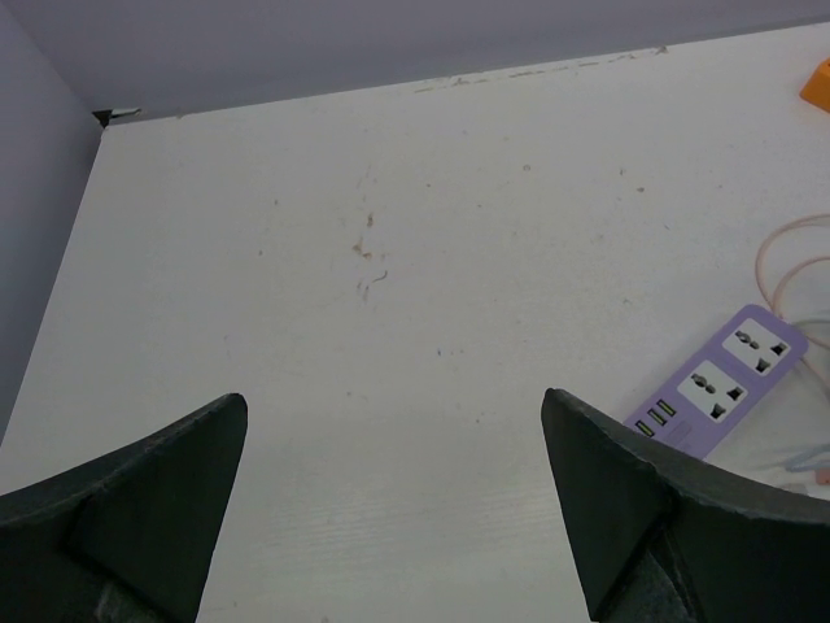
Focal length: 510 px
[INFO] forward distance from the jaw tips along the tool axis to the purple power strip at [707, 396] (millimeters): 115
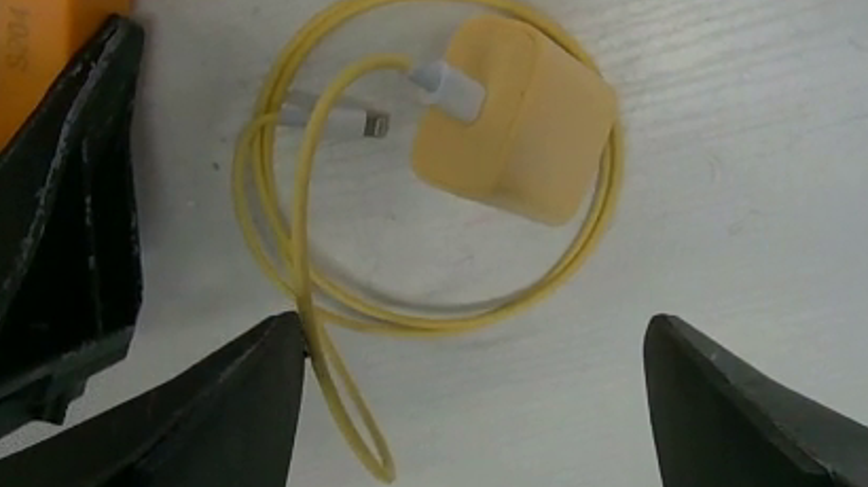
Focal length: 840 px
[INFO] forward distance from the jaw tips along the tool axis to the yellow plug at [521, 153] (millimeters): 53
